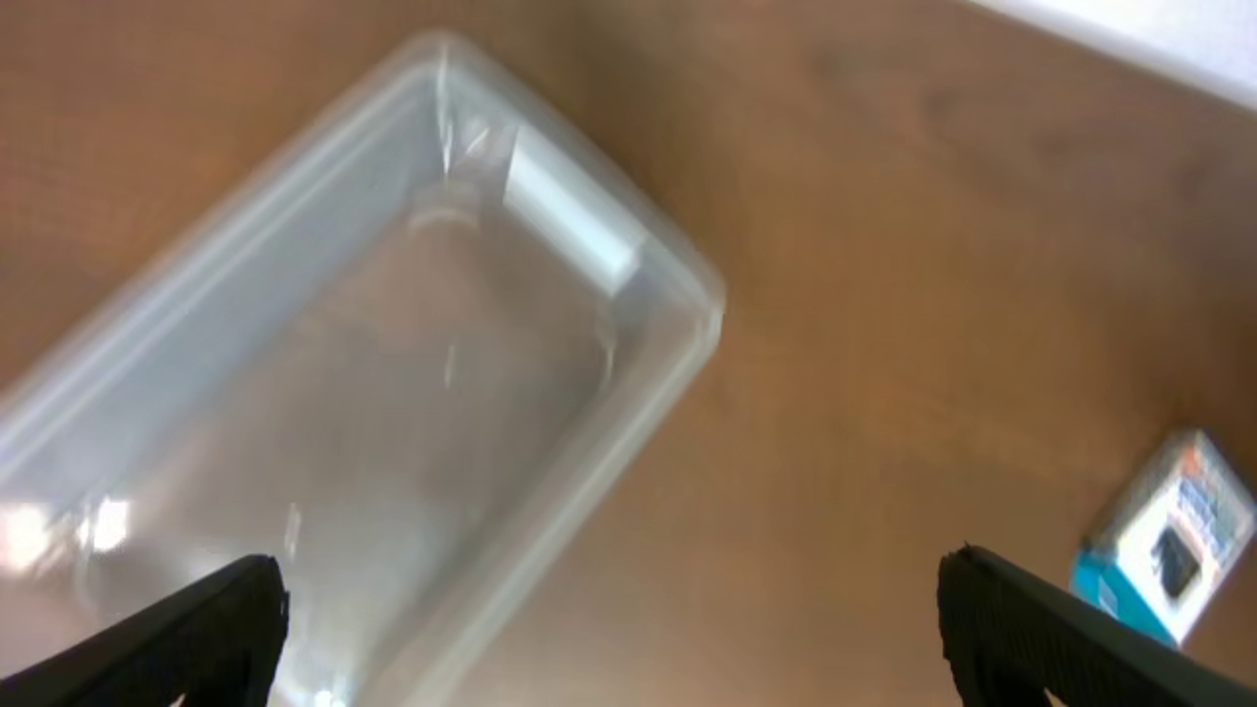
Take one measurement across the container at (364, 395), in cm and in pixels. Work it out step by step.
Actual span ~ 26.0 cm
Edge pixels: (152, 270), (508, 616)
Span in the image = sqrt((508 - 152)**2 + (616 - 270)**2) = 496 px
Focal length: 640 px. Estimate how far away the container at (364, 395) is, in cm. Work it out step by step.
Depth = focal length * actual span / span in the image = 640 * 26.0 / 496 = 33.5 cm
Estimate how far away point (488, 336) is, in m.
0.36
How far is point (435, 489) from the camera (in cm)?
34.5
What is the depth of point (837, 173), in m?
0.44
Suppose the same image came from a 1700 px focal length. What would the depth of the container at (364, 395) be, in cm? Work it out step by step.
Depth = focal length * actual span / span in the image = 1700 * 26.0 / 496 = 89.1 cm
